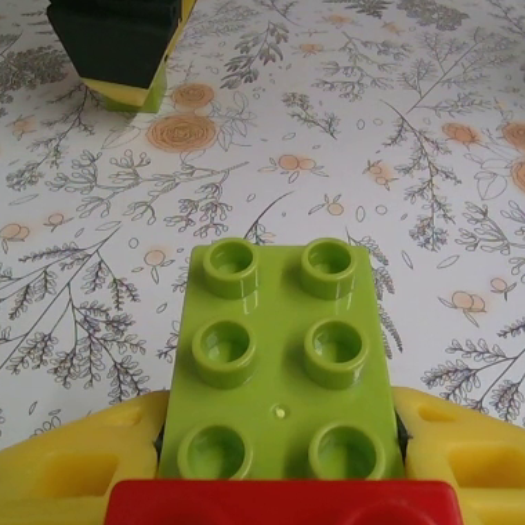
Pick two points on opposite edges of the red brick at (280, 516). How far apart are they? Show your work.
Actual size ≈ 3.5 cm
Edges: (107, 516), (460, 516)
Apparent size = 460 - 107 = 353 px
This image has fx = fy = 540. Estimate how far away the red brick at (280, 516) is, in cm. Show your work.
Depth = focal length × actual size / apparent size = 540 × 3.5 / 353 = 5.4 cm
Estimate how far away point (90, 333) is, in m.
0.207
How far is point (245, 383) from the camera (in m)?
0.077
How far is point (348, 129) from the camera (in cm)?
31.6
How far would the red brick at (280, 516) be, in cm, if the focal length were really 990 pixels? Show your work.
Depth = focal length × actual size / apparent size = 990 × 3.5 / 353 = 9.8 cm
